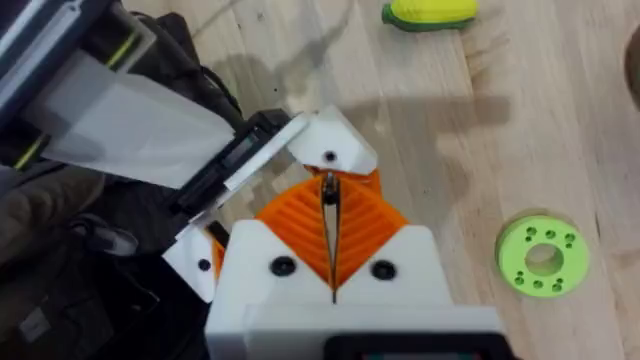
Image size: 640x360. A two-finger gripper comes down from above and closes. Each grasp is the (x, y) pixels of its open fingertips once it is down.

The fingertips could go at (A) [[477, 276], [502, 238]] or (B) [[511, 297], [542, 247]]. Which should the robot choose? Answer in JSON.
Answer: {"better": "B", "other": "finger_hits_object"}

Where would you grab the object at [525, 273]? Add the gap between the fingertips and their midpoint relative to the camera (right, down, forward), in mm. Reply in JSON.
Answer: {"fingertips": [[498, 284], [538, 253]], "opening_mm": 55, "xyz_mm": [217, 106, 409]}

